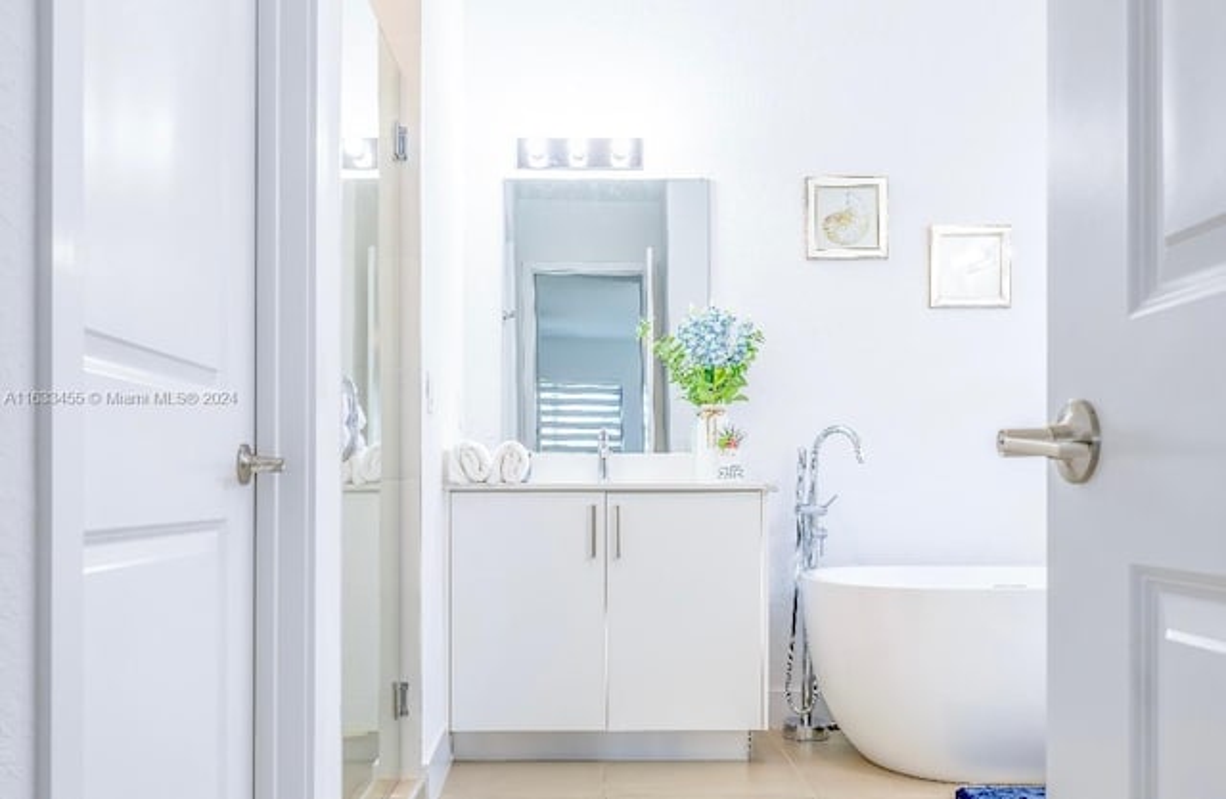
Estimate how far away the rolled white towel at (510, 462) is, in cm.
363.7
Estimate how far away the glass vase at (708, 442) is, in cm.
389.1
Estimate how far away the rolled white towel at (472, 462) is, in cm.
359.2
